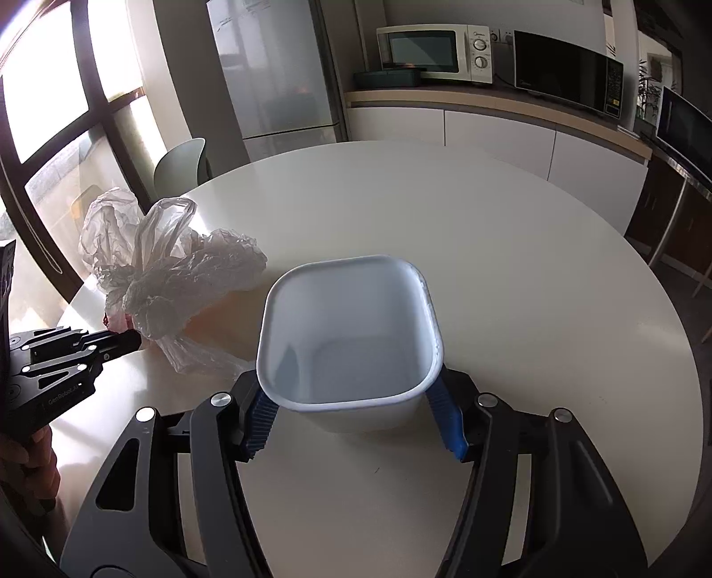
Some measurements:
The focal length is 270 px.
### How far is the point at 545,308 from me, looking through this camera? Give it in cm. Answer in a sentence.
The point at 545,308 sits 15.1 centimetres from the camera.

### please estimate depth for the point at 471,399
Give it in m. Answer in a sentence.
The point at 471,399 lies at roughly 0.076 metres from the camera.

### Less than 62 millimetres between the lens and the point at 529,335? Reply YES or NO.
NO

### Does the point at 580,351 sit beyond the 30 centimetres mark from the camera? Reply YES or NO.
NO

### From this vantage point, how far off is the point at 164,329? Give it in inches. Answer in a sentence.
The point at 164,329 has a depth from the camera of 4.8 inches.

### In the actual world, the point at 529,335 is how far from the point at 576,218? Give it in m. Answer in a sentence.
The distance from the point at 529,335 to the point at 576,218 is 0.172 metres.

